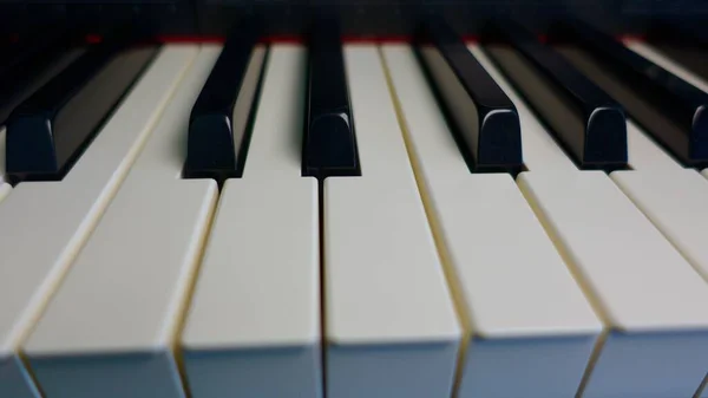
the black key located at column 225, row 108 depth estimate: 217 millimeters
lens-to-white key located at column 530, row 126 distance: 240 millimeters
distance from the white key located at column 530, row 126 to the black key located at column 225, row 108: 93 millimeters
